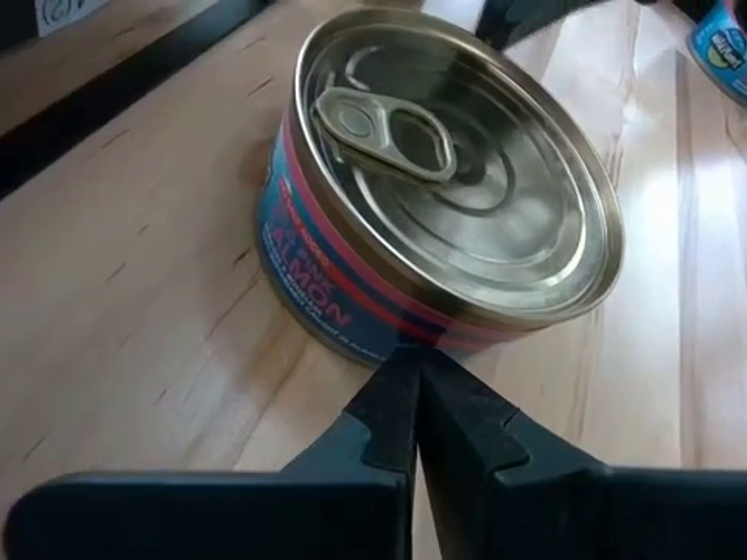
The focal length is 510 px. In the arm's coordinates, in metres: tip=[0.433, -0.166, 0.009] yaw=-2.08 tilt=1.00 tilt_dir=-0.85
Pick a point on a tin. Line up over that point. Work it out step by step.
Tin: at (441, 224)
Going straight down, the gripper lands at: (420, 372)
Offset right in the image ≈ -0.006 m (as if seen from straight overhead; perspective puts the point's pixel right of the landing spot)
Offset up in the image ≈ 0.024 m
Image right, in the arm's axes = (cos(yaw), sin(yaw)) = (cos(-2.08), sin(-2.08)) = (-0.487, -0.873)
Image up, in the arm's axes = (-sin(yaw), cos(yaw)) = (0.873, -0.487)
Move = offset right * image right + offset up * image up = -0.006 * (-0.487, -0.873) + 0.024 * (0.873, -0.487) = (0.024, -0.006) m
New position = tip + move = (0.433, -0.166) + (0.024, -0.006) = (0.457, -0.172) m
Distance to move = sqrt(0.024^2 + (-0.006)^2) = 0.025 m
Already lined up (within 0.02 m)? 0.025 >= 0.02, so no
